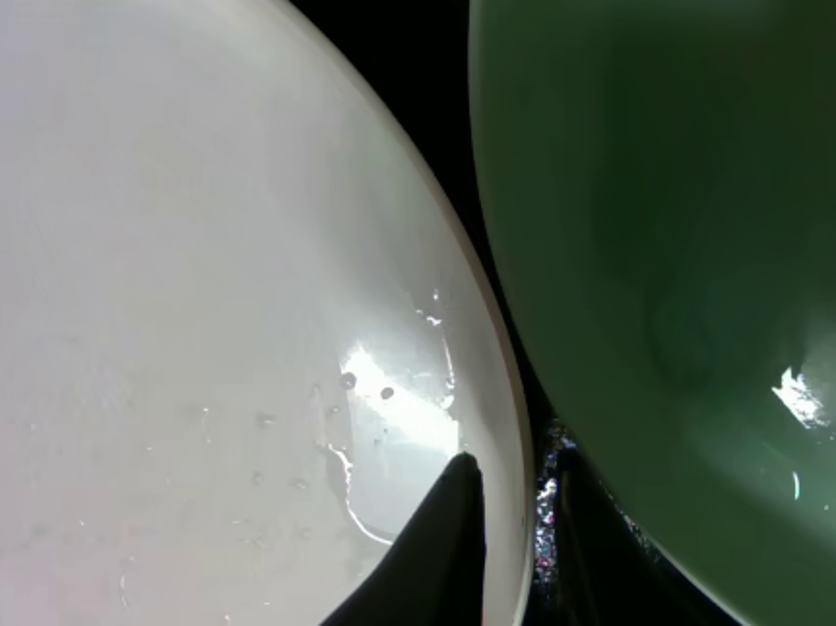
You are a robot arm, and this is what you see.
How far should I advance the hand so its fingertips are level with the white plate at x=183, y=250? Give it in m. 0.027 m
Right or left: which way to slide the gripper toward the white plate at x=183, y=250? Left
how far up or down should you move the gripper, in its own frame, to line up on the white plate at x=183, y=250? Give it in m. 0.030 m up
